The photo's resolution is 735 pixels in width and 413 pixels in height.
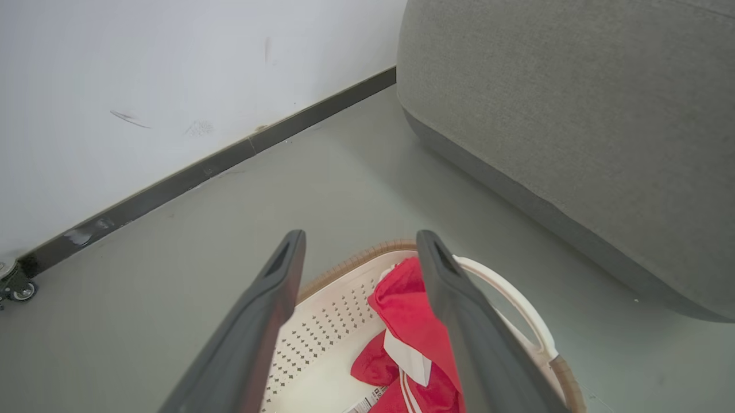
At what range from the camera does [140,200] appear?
0.543 metres

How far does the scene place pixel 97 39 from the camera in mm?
369

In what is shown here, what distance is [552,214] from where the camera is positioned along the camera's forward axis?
0.374m

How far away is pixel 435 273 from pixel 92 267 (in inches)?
26.27

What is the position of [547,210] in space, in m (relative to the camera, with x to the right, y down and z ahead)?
(0.248, 0.013, 0.379)

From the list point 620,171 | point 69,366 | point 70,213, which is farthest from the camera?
point 70,213

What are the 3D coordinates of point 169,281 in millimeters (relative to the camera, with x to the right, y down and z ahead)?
(-330, 136, 465)

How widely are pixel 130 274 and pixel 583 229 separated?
2.306 feet

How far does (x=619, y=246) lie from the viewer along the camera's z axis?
0.312m

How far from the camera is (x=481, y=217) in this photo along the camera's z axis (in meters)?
0.490

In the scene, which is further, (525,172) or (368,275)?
(525,172)

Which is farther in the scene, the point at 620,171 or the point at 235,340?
the point at 620,171

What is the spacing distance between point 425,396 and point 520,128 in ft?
1.055

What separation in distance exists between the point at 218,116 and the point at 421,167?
41.5cm

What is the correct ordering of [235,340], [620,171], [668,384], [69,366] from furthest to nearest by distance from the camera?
[69,366]
[668,384]
[620,171]
[235,340]

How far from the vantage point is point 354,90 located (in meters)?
0.710

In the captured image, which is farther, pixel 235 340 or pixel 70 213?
pixel 70 213

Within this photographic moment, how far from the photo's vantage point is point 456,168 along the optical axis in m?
0.562

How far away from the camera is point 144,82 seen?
43.7cm

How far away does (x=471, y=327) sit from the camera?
6.6 centimetres

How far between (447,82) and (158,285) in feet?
1.832

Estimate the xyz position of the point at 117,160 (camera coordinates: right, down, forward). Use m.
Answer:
(-0.437, -0.072, 0.480)

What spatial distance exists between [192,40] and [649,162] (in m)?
0.617
